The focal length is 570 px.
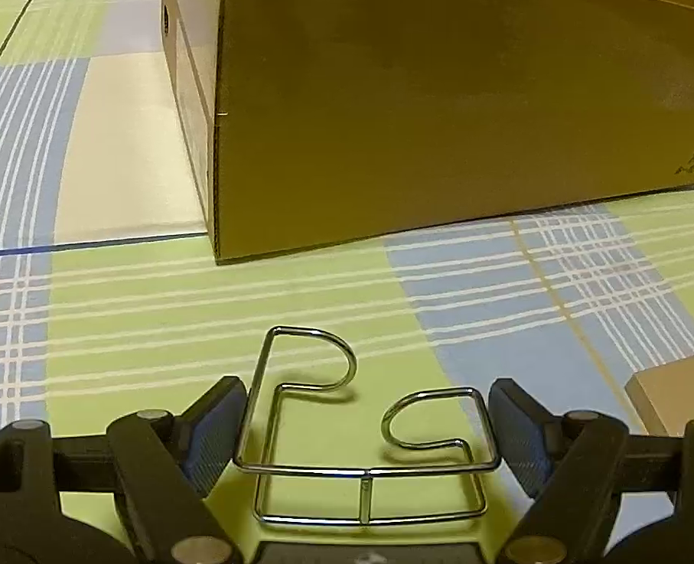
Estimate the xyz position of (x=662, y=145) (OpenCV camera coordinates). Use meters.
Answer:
(0.182, -0.077, 0.288)

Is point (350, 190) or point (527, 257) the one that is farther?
point (527, 257)

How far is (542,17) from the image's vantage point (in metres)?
0.188

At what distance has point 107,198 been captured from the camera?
0.816 feet

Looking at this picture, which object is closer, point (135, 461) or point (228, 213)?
point (135, 461)

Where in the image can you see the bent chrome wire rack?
[367,471]

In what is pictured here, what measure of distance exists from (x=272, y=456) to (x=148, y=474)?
107 mm

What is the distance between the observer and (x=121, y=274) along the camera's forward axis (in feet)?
0.730

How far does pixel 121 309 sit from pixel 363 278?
101 millimetres

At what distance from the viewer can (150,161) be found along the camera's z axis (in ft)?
0.888

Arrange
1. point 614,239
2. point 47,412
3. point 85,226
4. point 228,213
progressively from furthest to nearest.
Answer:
1. point 614,239
2. point 85,226
3. point 228,213
4. point 47,412

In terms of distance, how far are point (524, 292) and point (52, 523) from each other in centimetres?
22.5

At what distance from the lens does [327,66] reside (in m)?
0.178

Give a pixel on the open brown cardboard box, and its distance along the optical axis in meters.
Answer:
[460, 86], 0.204 meters

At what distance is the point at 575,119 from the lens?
241 mm

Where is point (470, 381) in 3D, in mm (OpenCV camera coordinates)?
(47, 39, 215)

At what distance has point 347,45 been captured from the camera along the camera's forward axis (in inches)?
6.86

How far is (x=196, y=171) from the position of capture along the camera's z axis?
0.246 metres

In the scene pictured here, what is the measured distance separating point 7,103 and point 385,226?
0.236m
